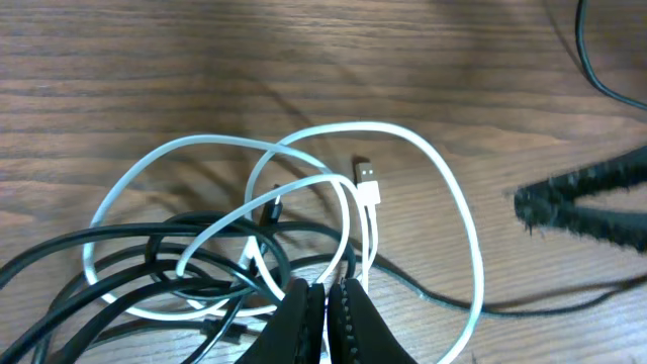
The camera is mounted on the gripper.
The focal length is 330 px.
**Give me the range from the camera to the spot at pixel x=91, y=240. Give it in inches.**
The camera is 6.3 in from the spot at pixel x=91, y=240.

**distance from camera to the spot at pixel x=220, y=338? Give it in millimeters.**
The camera is 169 mm from the spot at pixel x=220, y=338.

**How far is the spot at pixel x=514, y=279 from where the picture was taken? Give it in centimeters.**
It's about 23.4 cm away.

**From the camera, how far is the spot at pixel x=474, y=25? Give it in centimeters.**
The camera is 23.1 cm from the spot at pixel x=474, y=25.

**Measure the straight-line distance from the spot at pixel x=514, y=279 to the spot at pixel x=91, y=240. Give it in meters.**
Approximately 0.264 m.

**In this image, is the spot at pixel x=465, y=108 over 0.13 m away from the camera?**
Yep.

